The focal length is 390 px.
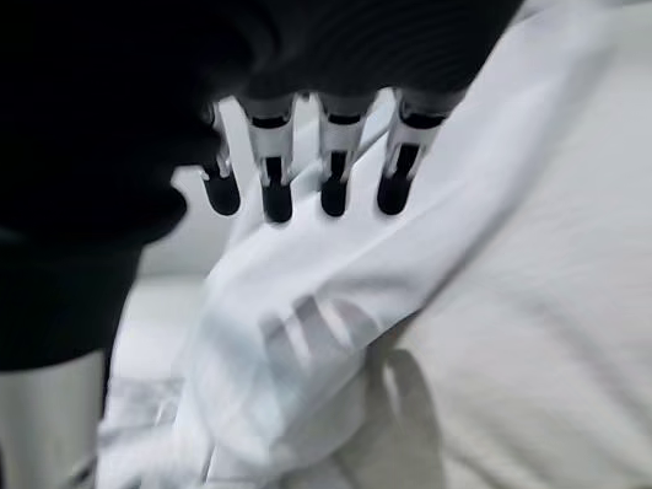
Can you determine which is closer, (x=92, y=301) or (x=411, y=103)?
(x=92, y=301)

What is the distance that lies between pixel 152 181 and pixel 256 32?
2.5cm

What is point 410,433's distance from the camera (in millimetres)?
253

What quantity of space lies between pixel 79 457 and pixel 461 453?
9.28 inches

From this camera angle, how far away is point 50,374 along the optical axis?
0.056 metres

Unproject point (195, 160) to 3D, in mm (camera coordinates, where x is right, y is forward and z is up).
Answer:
(-20, 60, 13)

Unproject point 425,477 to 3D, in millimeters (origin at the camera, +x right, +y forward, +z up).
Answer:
(64, 246, -150)

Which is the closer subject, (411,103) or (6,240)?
(6,240)

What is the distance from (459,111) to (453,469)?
0.234 m

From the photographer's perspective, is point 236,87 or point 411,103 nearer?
point 236,87

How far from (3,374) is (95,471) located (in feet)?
0.097

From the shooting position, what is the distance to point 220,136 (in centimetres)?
6.6

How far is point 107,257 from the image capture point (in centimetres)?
5.4

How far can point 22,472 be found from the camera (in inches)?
2.26

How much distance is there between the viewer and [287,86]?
78 millimetres

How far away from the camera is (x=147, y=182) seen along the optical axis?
5.5 cm

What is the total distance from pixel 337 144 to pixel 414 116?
3.7 cm

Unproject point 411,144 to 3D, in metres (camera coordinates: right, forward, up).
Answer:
(0.027, 0.131, 0.032)

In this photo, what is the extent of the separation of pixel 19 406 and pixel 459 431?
0.243 metres

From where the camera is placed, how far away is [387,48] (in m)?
0.072

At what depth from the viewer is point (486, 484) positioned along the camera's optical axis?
233 millimetres
